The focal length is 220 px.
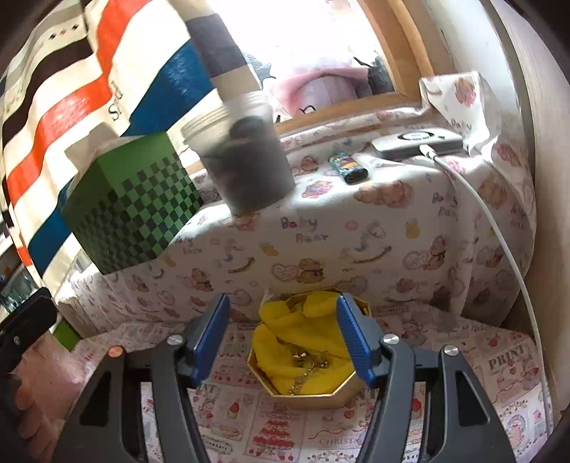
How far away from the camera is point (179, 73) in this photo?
158 millimetres

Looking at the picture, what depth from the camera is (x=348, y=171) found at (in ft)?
0.577

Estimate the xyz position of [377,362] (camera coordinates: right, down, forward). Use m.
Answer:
(0.034, 0.045, 0.066)

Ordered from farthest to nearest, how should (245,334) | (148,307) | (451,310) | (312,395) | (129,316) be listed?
(129,316), (148,307), (245,334), (451,310), (312,395)

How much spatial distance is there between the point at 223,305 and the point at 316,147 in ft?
0.698

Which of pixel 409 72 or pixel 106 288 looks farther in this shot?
pixel 106 288

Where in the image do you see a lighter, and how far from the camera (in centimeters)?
(347, 167), 18.5 centimeters

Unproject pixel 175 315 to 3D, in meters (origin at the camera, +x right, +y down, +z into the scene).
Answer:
(-0.179, 0.124, 0.315)

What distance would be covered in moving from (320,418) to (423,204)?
0.202 metres

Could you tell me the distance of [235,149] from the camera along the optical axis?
6.87 inches

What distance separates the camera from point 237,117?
15.7 cm

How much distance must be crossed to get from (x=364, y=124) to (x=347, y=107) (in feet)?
0.182

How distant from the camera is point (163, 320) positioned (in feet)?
1.099

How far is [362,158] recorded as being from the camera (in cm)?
19.8

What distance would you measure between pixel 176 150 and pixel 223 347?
28.0 cm

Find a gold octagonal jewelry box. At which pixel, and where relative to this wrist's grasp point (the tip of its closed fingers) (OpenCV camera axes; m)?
(333, 395), offset (0.034, 0.075, -0.005)

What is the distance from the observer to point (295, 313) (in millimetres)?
213

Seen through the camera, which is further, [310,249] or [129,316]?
[129,316]

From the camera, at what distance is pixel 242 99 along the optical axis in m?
0.151

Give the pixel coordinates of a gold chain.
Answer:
[315,364]

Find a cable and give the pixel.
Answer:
(473, 191)
